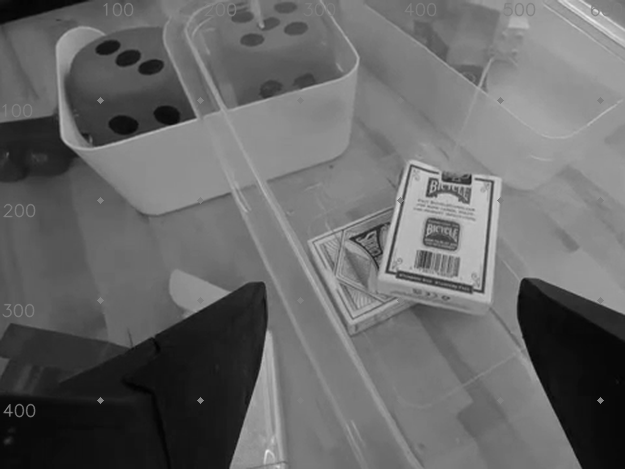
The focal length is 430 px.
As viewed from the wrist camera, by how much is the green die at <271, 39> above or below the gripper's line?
It's 79 mm up.

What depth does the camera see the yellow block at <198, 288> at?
Around 252 mm.

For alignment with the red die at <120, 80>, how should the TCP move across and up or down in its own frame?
170 mm to the left and 53 mm up in the gripper frame.

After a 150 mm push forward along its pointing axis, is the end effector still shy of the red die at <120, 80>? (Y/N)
Y.

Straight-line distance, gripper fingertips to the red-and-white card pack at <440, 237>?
roughly 154 mm

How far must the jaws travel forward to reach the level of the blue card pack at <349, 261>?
Something like 154 mm.

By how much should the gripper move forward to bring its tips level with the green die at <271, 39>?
230 mm forward.

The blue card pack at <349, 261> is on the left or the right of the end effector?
Hmm, left.

